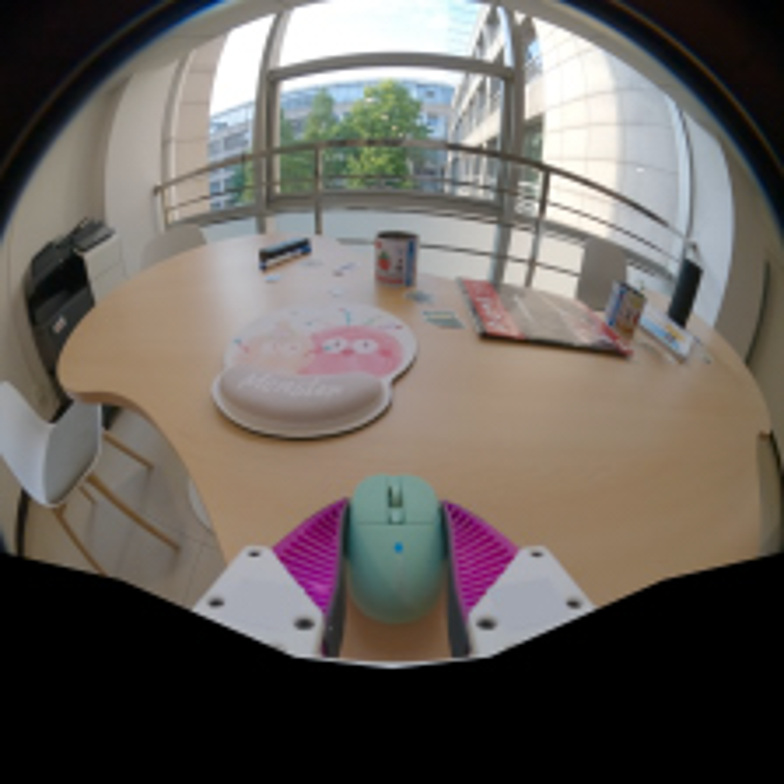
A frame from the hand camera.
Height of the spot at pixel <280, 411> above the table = 0.016 meters
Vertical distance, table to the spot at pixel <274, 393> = 0.022 meters
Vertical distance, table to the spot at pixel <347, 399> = 0.016 meters
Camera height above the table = 0.195 meters
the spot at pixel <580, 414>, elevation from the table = 0.000 meters
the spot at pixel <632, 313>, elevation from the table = 0.045 meters
